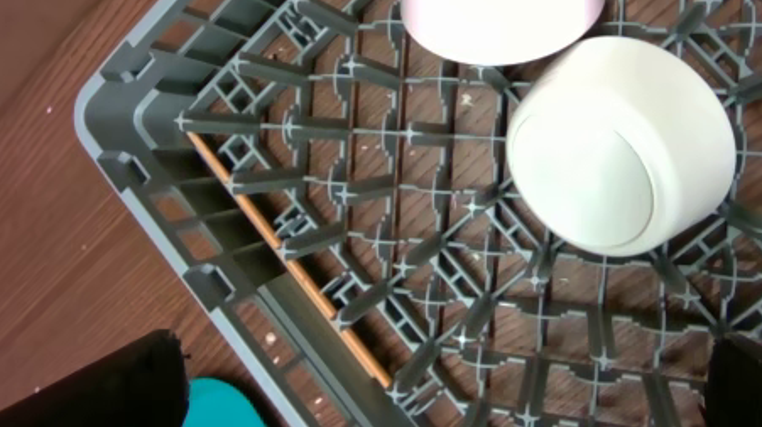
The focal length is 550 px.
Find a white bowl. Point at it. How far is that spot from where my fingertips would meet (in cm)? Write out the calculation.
Where the fingertips would meet: at (443, 362), depth: about 9.5 cm
White bowl: at (620, 137), depth: about 24.8 cm
Ahead = object depth - fingertip depth = 24.8 - 9.5 = 15.3 cm
Right of the fingertips: about 8.0 cm
Down from the fingertips: about -4.6 cm
Total distance = sqrt(ahead^2 + right^2 + down^2) = sqrt(15.3^2 + 8.0^2 + (-4.6)^2) = 17.9 cm
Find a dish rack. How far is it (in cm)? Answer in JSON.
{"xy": [462, 343], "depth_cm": 38.5}
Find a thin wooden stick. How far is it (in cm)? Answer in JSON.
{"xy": [357, 348], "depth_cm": 38.5}
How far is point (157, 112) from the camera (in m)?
0.393
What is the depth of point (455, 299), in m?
0.389
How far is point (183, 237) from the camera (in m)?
0.370
